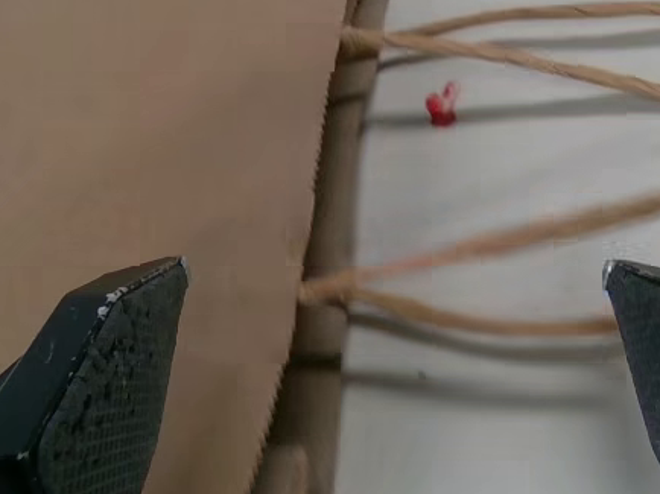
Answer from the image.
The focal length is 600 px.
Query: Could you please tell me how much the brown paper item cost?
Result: I'm sorry, but the price can't be told from the photo.
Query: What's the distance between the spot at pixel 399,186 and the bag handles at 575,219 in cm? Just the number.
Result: 4.4
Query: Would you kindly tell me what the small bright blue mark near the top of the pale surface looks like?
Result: The small mark there is actually red rather than blue, and it looks like an irregular blob.
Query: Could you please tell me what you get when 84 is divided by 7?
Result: 84 divided by 7 is 12.
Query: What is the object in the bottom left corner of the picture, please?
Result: A black gripper finger
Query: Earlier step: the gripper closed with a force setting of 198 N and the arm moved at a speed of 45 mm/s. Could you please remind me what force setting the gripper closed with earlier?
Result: The gripper closed with a force setting of 198 N.
